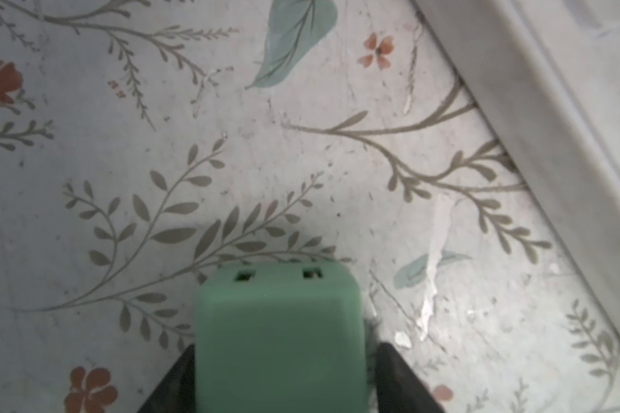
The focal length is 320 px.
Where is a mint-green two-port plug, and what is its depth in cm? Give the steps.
Position in the image: (283, 409)
Edges: (196, 366), (365, 362)
Apparent span = √((365 - 196)² + (366 - 362)²) = 169 px
Actual span ≈ 3.9 cm
Distance from the camera = focal length · actual span / apparent span = 320 · 3.9 / 169 = 7.4 cm
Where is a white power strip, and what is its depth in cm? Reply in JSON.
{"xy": [578, 48], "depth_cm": 6.8}
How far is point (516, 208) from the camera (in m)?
0.098
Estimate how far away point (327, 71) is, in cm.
9.7
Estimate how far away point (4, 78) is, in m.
0.098
